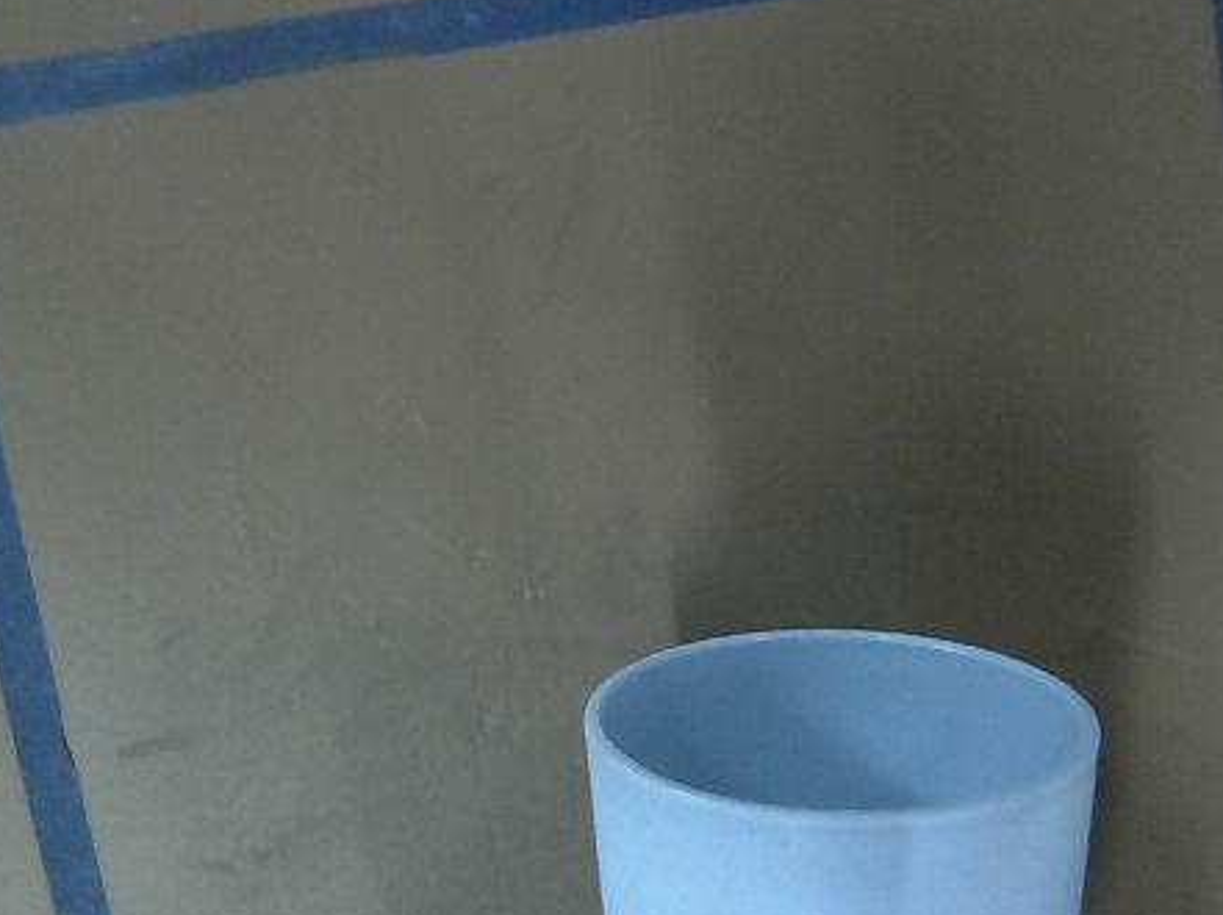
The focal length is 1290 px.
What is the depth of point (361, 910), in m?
0.246
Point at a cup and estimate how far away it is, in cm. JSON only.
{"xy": [933, 830], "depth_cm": 16.8}
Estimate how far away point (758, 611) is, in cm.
24.1
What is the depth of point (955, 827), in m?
0.168
